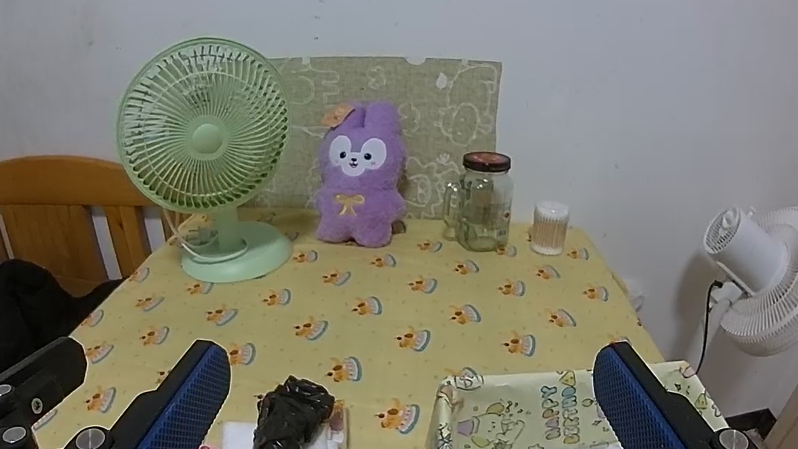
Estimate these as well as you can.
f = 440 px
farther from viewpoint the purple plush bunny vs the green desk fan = The purple plush bunny.
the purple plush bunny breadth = 12.0 cm.
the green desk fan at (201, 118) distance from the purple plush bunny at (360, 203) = 27.7 cm.
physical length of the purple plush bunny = 22.5 cm.
